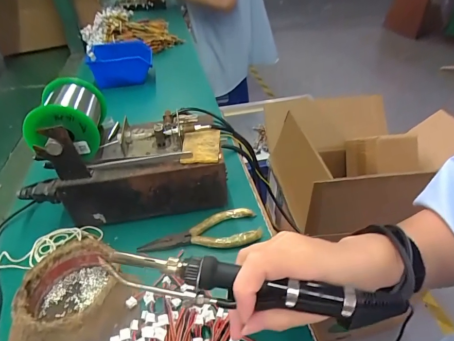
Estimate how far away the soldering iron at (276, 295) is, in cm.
21.2
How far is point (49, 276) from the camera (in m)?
0.25
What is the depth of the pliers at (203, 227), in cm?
34.1
